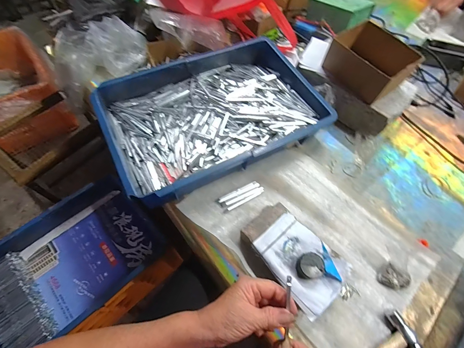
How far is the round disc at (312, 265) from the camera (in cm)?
37.8
